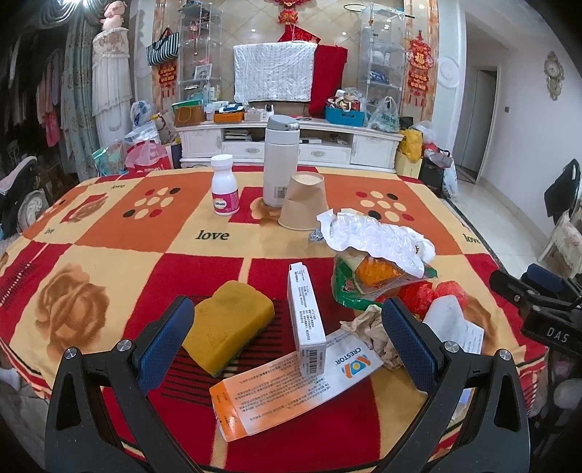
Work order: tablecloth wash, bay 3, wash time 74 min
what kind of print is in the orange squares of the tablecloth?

Some of the orange squares have paw prints on them.

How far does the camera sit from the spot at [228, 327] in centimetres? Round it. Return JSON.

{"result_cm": 19}

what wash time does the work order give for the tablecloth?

The work order gives a wash time of 74 min.

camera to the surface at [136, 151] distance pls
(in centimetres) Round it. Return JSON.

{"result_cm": 137}

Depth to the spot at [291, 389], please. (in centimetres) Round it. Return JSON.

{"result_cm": 15}

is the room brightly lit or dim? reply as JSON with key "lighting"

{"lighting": "bright"}

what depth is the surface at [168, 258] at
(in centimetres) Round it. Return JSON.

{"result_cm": 30}

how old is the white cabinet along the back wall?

Can't tell from a photo.

